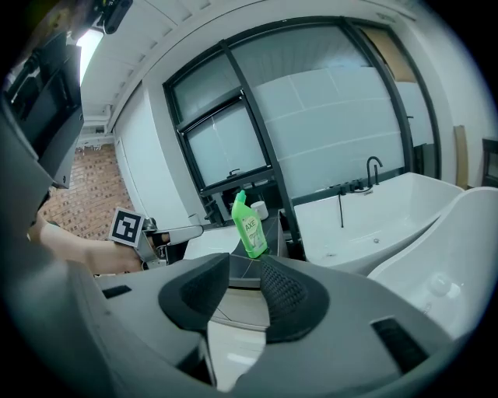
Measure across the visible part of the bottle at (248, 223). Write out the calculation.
True span ≈ 8.3 cm
Opposite edges: (237, 228), (260, 219)
Apparent span = sqrt((260 - 237)^2 + (228 - 219)^2) = 25 px
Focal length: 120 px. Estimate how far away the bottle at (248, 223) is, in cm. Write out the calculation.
Distance = focal length * true span / apparent span = 120 * 8.3 / 25 = 39.8 cm
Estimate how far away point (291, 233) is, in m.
1.22
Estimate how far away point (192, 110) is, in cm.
114.4
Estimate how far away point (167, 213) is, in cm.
125.4
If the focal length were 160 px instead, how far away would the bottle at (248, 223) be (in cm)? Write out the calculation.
Distance = focal length * true span / apparent span = 160 * 8.3 / 25 = 53.1 cm
